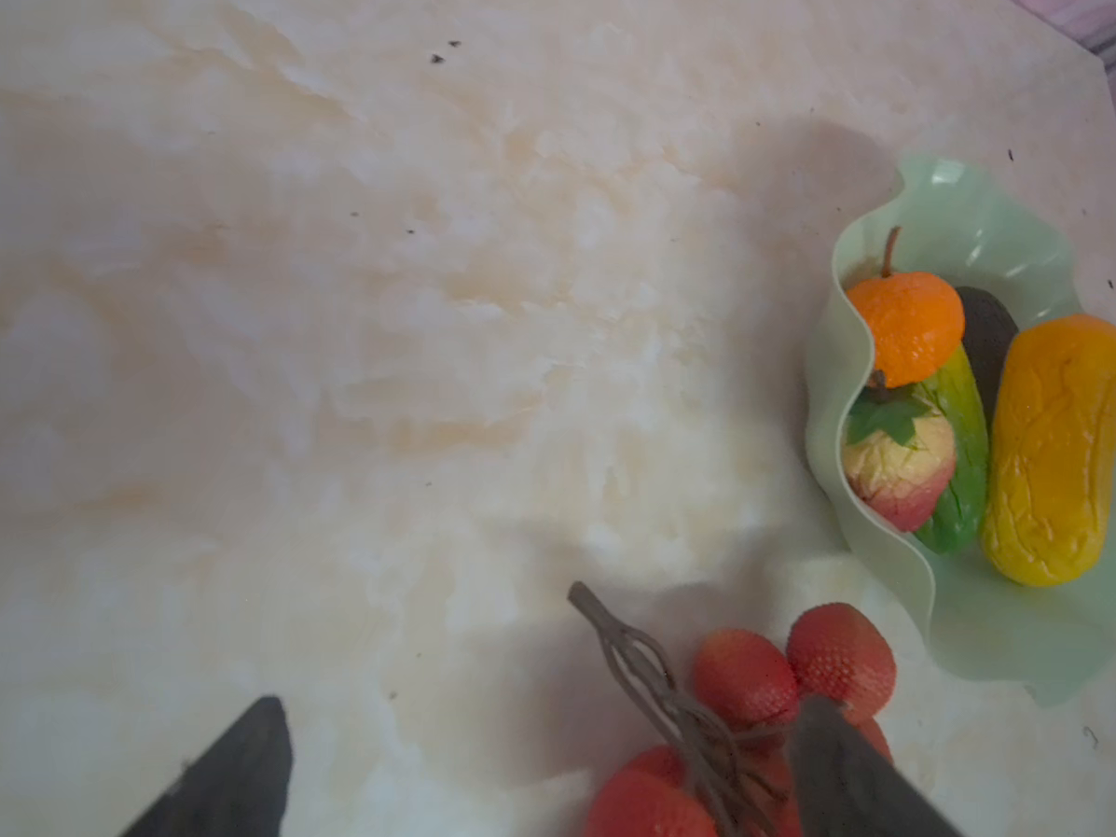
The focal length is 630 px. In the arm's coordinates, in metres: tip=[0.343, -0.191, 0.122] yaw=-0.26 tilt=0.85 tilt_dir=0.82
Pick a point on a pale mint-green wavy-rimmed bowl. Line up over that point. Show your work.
Pale mint-green wavy-rimmed bowl: at (1002, 630)
Spot straight below the gripper: (353, 644)
Gap right in the image ~ 0.277 m
Gap up in the image ~ -0.009 m (measured parallel to the ground, though from here the point appears above the landing spot)
Image right, in the arm's axes = (cos(yaw), sin(yaw)) = (cos(-0.26), sin(-0.26)) = (0.966, -0.257)
Image up, in the arm's axes = (-sin(yaw), cos(yaw)) = (0.257, 0.966)
Move = gap right * image right + gap up * image up = 0.277 * (0.966, -0.257) + (-0.009) * (0.257, 0.966) = (0.265, -0.080) m
New position = tip + move = (0.343, -0.191) + (0.265, -0.080) = (0.608, -0.271) m
Length of the move = sqrt(0.265**2 + (-0.080)**2) = 0.277 m
Lined up to begin with (within 0.02 m)? 0.277 >= 0.02, so no
